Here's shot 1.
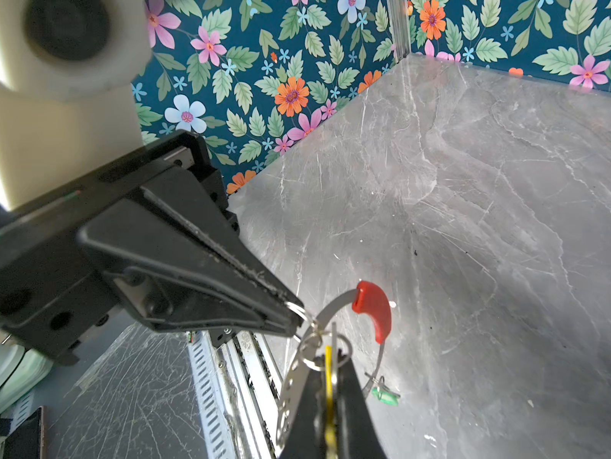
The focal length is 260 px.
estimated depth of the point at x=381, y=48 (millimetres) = 753
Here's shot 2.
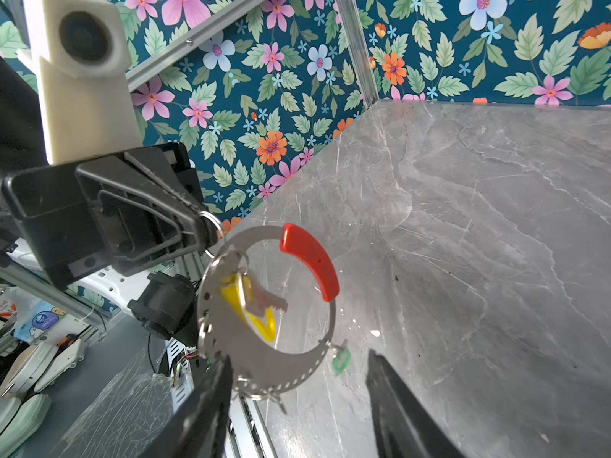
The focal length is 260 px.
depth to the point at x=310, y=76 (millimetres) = 759
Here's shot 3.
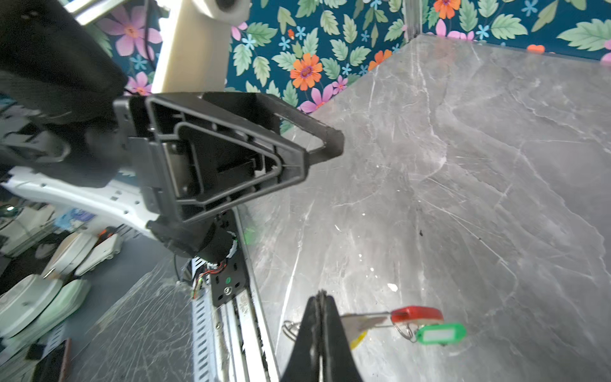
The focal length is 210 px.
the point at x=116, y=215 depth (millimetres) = 312
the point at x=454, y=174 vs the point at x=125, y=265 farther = point at x=125, y=265
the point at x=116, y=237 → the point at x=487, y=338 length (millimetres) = 825
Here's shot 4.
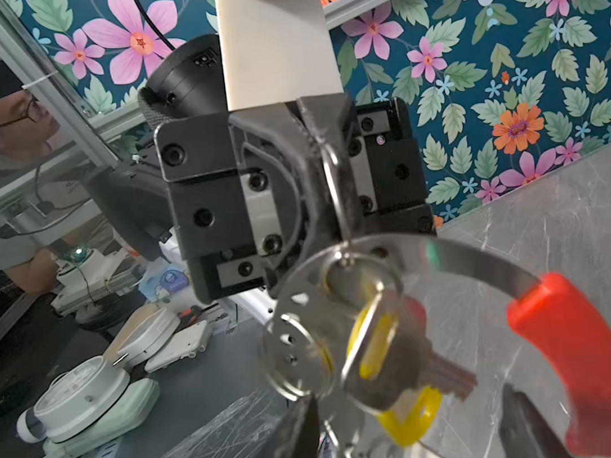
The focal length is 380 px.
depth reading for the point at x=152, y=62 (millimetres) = 630
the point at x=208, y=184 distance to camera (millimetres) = 155
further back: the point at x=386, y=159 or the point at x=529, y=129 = point at x=529, y=129
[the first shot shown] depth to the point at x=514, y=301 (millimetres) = 307
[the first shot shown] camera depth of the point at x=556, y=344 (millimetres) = 269
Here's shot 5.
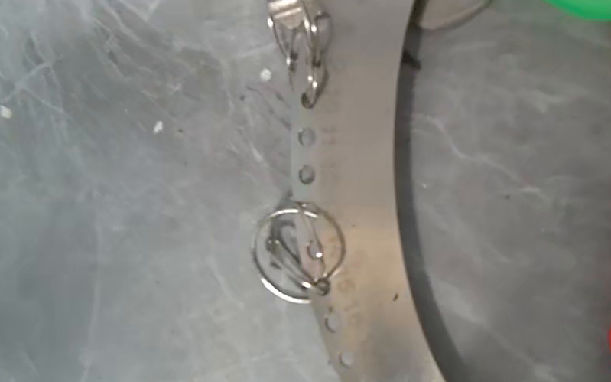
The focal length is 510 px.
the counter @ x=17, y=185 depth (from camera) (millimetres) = 206
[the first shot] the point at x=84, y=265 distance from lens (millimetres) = 102
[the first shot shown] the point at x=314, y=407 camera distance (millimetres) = 70
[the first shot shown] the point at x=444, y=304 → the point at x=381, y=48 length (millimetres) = 739
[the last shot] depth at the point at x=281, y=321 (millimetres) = 140
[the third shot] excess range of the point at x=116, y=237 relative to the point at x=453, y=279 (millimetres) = 312
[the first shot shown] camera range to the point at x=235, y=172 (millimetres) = 760
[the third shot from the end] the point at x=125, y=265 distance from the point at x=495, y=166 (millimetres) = 819
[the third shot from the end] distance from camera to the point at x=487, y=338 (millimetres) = 236
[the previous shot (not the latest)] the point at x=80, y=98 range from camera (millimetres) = 661
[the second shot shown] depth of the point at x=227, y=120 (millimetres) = 688
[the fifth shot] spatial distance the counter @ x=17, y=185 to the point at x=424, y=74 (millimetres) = 147
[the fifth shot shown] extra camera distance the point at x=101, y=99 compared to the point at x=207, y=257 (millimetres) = 26
